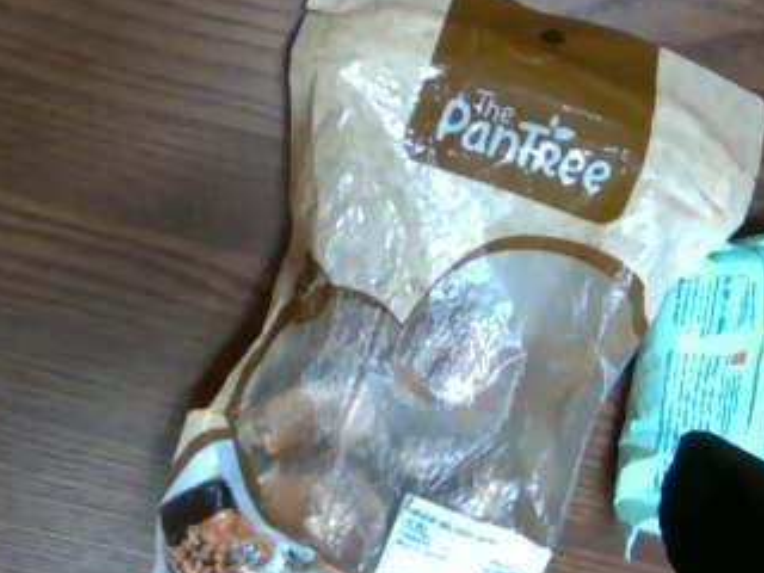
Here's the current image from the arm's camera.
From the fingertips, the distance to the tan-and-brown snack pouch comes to 6.4 in.
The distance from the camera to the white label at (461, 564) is 9.8 in.
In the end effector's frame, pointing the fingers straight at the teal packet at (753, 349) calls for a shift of 6.2 in right and 3.4 in down.
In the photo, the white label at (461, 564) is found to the right of the gripper.
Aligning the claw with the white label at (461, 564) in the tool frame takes 2.3 in right and 5.7 in down.
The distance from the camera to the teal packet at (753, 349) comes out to 10.0 in.
